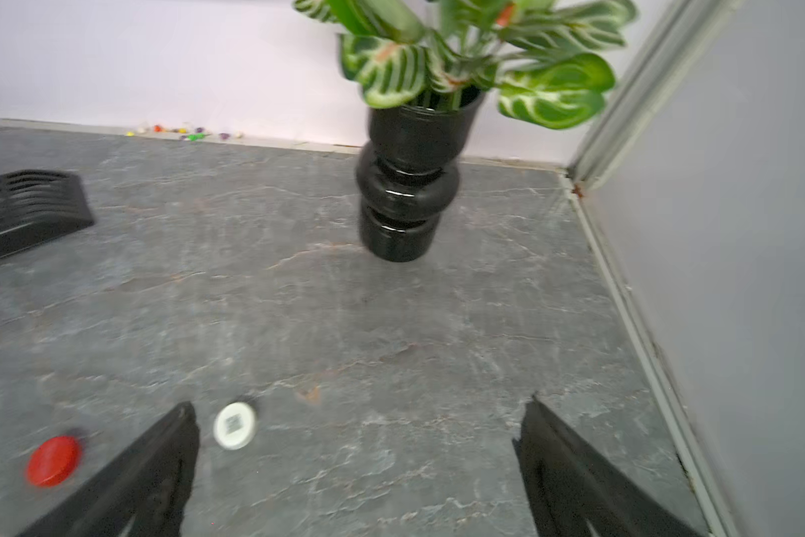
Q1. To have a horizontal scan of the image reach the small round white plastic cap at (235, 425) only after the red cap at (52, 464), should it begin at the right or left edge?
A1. left

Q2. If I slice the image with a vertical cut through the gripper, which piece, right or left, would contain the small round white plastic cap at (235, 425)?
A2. left

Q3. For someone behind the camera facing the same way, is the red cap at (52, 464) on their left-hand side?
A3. yes

